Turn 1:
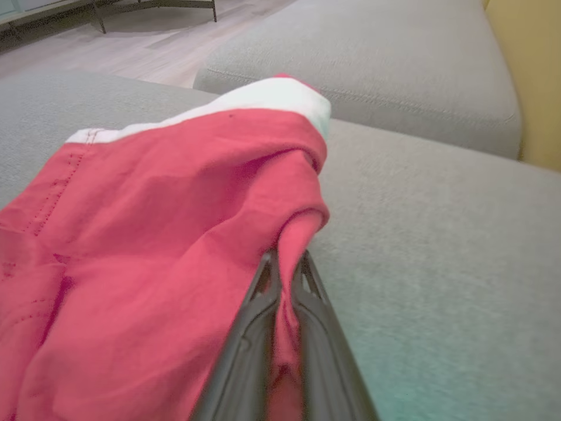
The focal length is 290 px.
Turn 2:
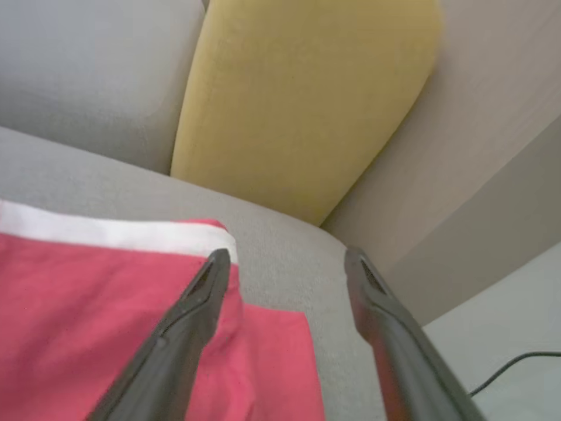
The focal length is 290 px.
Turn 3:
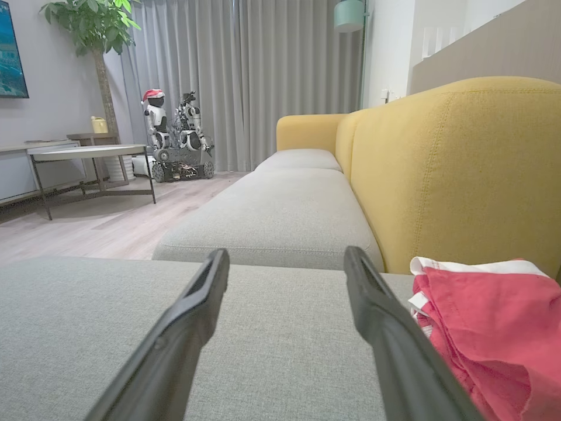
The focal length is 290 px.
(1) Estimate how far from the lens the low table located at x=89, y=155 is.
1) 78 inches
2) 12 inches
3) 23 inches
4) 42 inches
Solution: 1) 78 inches
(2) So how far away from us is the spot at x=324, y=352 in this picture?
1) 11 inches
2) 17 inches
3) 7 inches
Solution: 1) 11 inches
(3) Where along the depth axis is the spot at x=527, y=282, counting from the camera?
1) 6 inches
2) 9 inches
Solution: 2) 9 inches
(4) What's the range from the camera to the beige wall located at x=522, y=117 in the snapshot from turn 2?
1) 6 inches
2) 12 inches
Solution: 2) 12 inches
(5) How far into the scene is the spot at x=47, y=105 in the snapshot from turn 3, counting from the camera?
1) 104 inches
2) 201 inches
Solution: 1) 104 inches
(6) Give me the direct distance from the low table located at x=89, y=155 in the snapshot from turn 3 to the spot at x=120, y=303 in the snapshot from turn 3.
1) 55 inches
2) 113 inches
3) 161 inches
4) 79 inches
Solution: 4) 79 inches
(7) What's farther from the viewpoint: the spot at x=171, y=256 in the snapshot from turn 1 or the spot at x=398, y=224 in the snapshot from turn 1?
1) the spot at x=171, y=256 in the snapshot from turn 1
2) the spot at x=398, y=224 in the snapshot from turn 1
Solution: 2) the spot at x=398, y=224 in the snapshot from turn 1
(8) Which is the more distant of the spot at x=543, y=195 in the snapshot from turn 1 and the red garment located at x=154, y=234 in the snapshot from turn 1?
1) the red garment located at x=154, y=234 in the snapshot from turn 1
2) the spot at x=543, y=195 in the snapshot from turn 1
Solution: 2) the spot at x=543, y=195 in the snapshot from turn 1
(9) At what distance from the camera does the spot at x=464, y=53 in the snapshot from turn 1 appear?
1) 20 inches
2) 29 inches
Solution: 1) 20 inches
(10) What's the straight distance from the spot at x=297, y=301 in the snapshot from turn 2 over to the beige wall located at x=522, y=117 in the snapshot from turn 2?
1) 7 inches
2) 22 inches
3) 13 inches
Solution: 3) 13 inches
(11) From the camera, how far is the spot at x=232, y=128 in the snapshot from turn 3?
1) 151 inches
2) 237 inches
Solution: 1) 151 inches
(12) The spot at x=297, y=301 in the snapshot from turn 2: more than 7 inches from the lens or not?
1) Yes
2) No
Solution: 1) Yes
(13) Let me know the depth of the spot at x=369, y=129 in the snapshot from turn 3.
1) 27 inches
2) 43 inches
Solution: 2) 43 inches
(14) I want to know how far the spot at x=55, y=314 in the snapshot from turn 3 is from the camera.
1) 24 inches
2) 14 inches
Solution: 2) 14 inches
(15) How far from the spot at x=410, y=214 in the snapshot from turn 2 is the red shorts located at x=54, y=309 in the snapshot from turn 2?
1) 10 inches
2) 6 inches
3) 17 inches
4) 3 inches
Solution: 3) 17 inches
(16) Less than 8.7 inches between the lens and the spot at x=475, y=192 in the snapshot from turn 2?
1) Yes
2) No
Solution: 2) No
